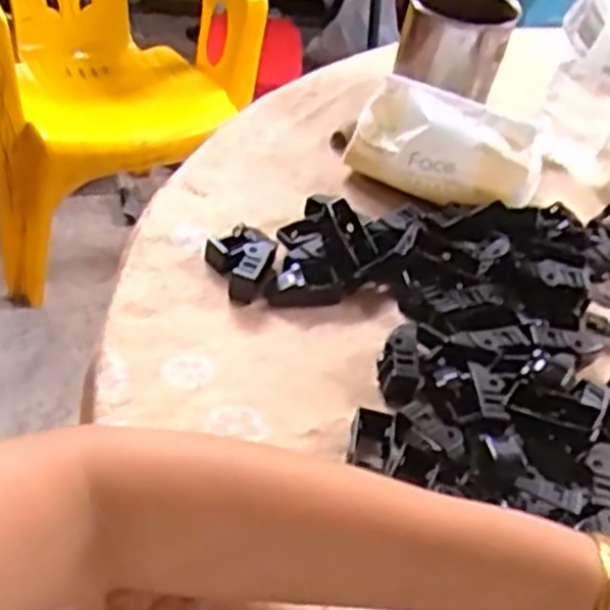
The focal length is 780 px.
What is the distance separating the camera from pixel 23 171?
56.35 inches

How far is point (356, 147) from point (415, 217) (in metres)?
0.090

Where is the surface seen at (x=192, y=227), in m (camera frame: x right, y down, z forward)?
(-0.084, -0.055, 0.572)

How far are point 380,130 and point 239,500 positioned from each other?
40.1 cm

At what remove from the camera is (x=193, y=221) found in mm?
579

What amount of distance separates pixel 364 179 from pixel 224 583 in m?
0.412

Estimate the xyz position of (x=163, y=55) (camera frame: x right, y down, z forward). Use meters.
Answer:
(-0.305, -0.517, 1.679)

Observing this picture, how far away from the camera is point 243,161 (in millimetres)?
635

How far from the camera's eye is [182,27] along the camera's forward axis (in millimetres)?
2771

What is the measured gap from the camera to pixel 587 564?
291mm

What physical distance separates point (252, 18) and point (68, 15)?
16.23 inches

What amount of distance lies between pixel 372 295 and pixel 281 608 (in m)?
0.247

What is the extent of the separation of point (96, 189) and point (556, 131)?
1271 millimetres

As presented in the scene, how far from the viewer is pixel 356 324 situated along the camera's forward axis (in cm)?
52.3

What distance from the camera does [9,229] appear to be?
1.530 m

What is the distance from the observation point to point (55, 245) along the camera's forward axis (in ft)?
5.252

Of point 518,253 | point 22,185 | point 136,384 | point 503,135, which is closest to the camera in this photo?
point 136,384

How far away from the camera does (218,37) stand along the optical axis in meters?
1.683

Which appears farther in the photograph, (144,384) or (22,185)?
(22,185)

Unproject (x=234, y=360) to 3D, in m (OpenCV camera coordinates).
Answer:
(-0.045, 0.035, 0.478)

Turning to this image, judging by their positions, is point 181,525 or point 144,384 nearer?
point 181,525

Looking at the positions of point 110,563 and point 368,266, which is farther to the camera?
point 368,266

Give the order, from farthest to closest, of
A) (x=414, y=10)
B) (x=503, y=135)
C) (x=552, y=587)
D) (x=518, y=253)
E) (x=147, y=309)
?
(x=414, y=10) > (x=503, y=135) > (x=518, y=253) > (x=147, y=309) > (x=552, y=587)
